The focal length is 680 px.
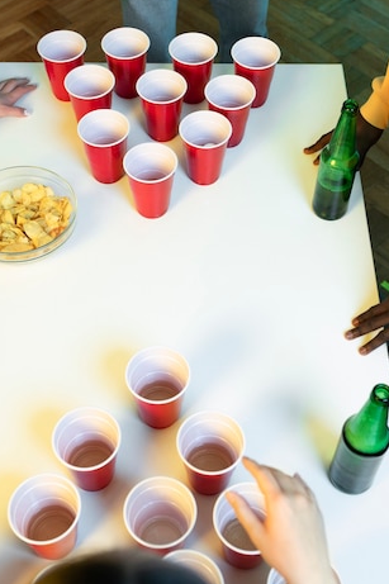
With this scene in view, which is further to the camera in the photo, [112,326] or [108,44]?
[108,44]

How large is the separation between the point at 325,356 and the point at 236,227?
0.95ft

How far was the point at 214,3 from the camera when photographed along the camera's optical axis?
1853mm

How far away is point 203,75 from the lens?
131cm

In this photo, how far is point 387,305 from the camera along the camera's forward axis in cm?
106

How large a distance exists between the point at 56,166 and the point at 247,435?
0.63m

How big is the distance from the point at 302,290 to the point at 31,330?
0.44 m

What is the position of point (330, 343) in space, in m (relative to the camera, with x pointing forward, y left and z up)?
(1.05, -0.21, -0.08)

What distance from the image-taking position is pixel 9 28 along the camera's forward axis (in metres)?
2.67

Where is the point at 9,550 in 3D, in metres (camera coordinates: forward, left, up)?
(0.87, 0.24, -0.33)

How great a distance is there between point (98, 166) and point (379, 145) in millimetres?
1371

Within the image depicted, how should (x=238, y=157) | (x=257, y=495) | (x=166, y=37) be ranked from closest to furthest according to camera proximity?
(x=257, y=495), (x=238, y=157), (x=166, y=37)

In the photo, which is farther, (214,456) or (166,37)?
(166,37)

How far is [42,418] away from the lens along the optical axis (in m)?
0.97

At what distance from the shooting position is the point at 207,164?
3.92 feet

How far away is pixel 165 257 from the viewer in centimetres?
115

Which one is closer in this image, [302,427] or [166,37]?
[302,427]

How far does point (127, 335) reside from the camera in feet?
3.47

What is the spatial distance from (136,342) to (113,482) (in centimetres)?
22

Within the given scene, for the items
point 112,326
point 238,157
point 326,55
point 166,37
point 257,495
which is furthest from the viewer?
point 326,55

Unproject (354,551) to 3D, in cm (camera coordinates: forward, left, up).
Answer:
(88, -20, -33)

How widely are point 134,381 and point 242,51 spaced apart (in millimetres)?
721

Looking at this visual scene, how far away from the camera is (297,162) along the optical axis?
1283 millimetres
